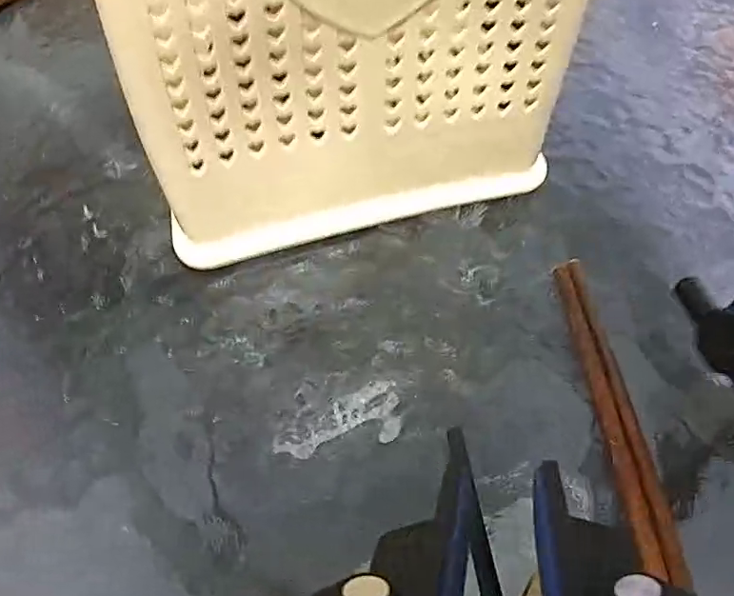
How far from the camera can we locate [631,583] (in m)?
0.07

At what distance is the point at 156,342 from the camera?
176 mm

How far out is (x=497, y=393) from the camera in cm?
15.8

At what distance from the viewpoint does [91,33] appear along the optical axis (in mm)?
319

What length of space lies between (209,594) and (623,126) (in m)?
0.24

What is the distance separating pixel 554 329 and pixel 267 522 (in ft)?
0.33

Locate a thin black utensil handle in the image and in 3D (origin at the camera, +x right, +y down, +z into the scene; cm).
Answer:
(484, 562), at (2.6, 6.5, 13.0)

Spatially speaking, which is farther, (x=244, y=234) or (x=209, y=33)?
(x=244, y=234)

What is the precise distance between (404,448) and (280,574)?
0.05m

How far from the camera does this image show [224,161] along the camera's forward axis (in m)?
0.16

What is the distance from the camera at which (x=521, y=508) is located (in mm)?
138

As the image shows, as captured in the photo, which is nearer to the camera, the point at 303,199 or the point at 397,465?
the point at 397,465

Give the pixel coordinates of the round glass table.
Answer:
(30, 353)

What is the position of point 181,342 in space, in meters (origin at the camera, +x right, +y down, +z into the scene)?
(-0.058, 0.013, 0.175)

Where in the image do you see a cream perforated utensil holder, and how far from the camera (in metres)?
(355, 9), 0.133 metres

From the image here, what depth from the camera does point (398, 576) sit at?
0.272ft

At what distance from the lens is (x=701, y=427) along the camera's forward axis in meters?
0.15

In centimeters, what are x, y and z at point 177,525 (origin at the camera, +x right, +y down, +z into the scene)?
(-5.3, 5.8, 14.1)

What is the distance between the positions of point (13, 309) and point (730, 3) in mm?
481

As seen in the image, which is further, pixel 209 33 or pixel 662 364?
pixel 662 364
